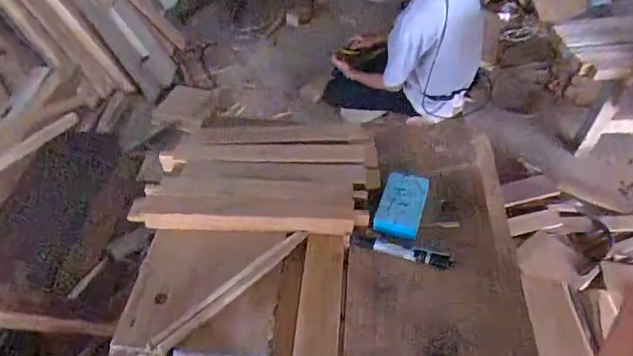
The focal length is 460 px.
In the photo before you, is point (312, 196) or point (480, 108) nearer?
point (312, 196)

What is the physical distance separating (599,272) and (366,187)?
1318 millimetres

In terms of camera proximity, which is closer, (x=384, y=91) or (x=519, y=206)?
(x=519, y=206)

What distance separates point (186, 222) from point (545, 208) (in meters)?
1.488

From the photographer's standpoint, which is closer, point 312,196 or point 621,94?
point 312,196

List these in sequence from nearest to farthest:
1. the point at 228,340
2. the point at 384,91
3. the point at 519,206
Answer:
the point at 228,340 → the point at 519,206 → the point at 384,91

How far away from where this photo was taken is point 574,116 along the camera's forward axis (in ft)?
6.002

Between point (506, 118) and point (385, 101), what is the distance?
50.8 centimetres

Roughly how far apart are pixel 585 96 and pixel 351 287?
1639 millimetres

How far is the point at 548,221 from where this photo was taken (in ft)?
5.501

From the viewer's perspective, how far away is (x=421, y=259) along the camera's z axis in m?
0.606

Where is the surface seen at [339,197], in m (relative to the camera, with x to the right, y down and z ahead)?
(0.033, 0.028, 0.651)

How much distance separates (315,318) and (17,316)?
16.24 inches

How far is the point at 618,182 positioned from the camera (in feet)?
6.337

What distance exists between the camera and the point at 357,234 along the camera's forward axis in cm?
62.5

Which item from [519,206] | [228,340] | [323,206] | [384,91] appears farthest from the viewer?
[384,91]

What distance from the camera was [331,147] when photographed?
72.7cm

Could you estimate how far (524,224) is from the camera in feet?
5.475

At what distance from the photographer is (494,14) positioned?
2.643m

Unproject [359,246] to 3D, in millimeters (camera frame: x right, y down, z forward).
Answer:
(59, 93, 618)

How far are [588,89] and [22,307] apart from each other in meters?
1.927

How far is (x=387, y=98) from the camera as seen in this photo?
1.984m

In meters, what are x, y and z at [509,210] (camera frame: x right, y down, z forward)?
(0.727, 0.122, 1.701)
